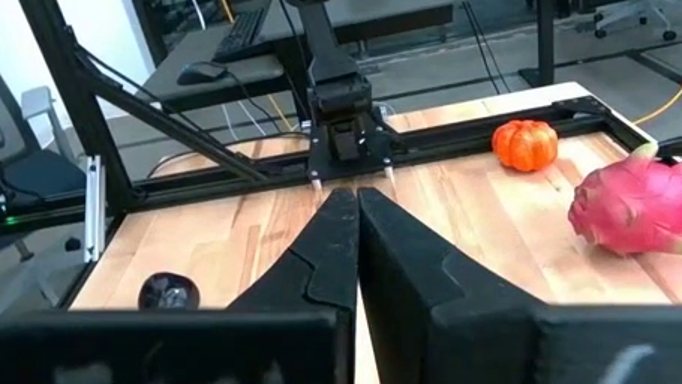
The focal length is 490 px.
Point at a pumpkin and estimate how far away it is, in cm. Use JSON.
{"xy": [526, 143], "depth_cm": 62.1}
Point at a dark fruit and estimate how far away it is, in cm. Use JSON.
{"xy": [170, 293], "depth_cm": 49.2}
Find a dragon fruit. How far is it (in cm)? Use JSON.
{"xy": [639, 201], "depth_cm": 43.8}
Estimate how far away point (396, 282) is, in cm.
7.1
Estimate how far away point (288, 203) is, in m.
0.69
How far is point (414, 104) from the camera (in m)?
2.94
